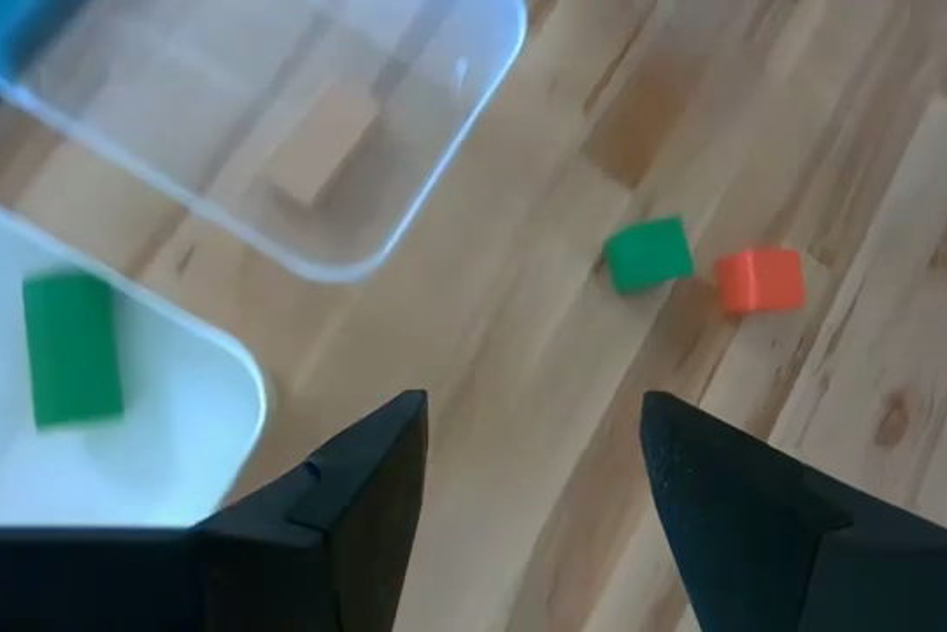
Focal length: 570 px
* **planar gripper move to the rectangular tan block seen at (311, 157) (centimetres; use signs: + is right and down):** [-10, -4]
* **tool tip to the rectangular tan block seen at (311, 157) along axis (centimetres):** 18
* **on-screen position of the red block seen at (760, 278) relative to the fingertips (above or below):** above
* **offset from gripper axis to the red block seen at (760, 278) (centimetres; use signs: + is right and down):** [12, 2]
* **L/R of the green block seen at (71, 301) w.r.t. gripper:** left
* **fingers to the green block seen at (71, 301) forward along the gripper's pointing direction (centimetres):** 12
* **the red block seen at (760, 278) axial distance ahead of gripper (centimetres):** 18
